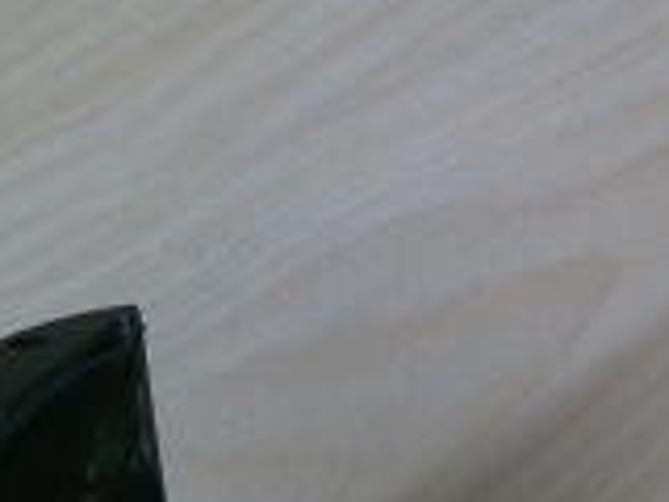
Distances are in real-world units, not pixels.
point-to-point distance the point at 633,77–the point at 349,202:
2.3 inches
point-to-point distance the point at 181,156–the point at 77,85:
0.9 inches
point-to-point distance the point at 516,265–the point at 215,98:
2.4 inches
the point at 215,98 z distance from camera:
6.9 inches
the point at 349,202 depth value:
6.6 inches
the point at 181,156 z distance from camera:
6.8 inches
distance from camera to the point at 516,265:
6.3 inches
